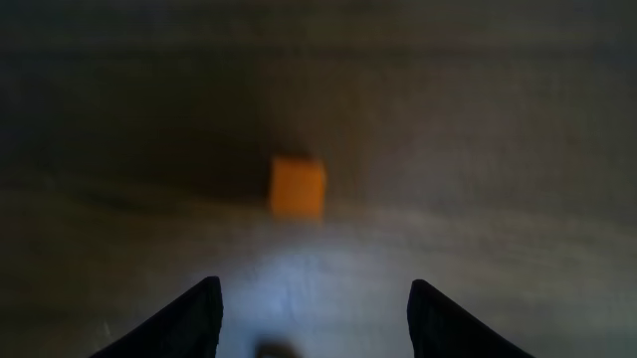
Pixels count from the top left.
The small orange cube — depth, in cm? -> Estimated at 16.6 cm.
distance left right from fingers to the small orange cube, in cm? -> For the small orange cube: 1.2 cm left.
